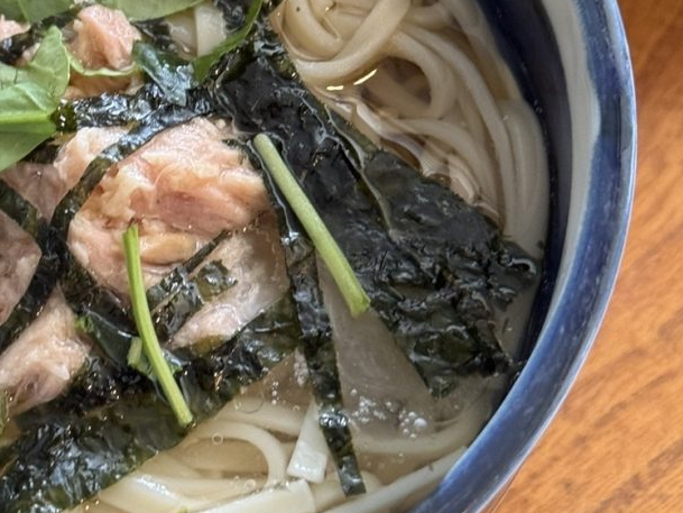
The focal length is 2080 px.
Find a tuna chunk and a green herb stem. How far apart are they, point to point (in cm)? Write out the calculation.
Tuna chunk: pixel (167, 201), depth ≈ 29.2 cm
Green herb stem: pixel (149, 330), depth ≈ 28.0 cm
Gap across the image ≈ 1.7 cm
Depth gap = 29.2 - 28.0 = 1.2 cm
Total distance = √(gap across the image² + depth gap²) = √(1.7² + 1.2²) = 2.1 cm
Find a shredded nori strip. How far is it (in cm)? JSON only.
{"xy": [362, 185], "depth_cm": 29.6}
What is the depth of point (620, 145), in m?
0.258
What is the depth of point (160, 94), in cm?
30.1
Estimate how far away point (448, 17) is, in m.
0.317
